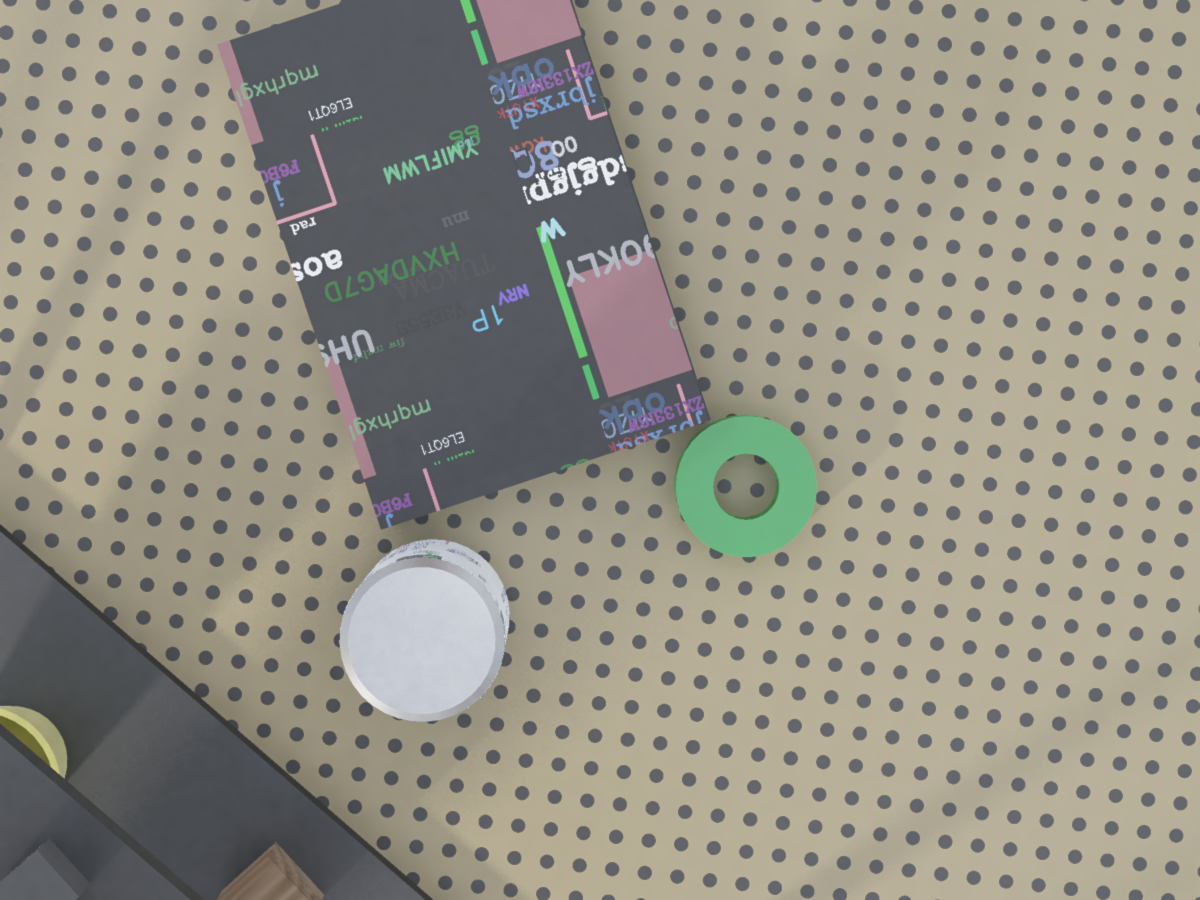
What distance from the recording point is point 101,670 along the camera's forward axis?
50.05 inches

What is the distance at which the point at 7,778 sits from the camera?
981mm

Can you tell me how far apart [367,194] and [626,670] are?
0.264 metres

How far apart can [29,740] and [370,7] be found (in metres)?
0.387

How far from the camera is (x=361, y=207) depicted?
124.4cm

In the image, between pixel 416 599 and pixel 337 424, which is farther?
pixel 337 424

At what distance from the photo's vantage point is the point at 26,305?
127.7 cm

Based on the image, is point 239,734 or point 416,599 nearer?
point 416,599

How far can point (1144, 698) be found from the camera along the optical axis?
1.293 meters

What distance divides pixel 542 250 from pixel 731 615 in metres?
0.202

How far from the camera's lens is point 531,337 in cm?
124.8

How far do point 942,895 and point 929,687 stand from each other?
103mm

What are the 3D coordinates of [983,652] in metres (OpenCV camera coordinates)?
(0.188, 0.099, 1.291)

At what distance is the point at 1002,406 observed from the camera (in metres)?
1.286

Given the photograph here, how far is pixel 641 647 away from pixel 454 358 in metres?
0.171

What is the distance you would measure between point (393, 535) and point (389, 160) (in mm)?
183

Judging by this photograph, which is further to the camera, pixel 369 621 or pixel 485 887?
pixel 485 887

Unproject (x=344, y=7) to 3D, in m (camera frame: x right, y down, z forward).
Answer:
(-0.120, -0.208, 1.240)

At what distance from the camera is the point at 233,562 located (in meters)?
1.284

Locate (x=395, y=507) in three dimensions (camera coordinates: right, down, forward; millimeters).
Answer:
(-97, 27, 1251)

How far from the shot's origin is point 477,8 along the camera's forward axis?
124.1 centimetres
